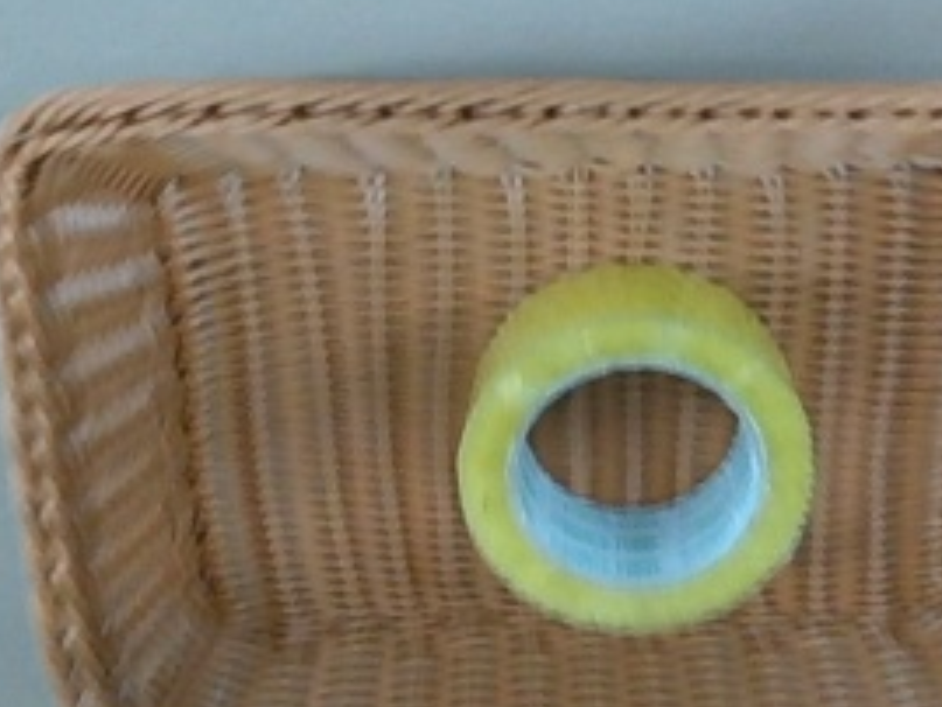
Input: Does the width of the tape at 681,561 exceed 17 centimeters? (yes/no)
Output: no
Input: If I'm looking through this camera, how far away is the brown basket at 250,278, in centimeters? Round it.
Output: 45 centimeters
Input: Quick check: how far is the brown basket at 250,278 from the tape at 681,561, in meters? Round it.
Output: 0.17 meters
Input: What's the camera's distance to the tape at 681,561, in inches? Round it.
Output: 18 inches
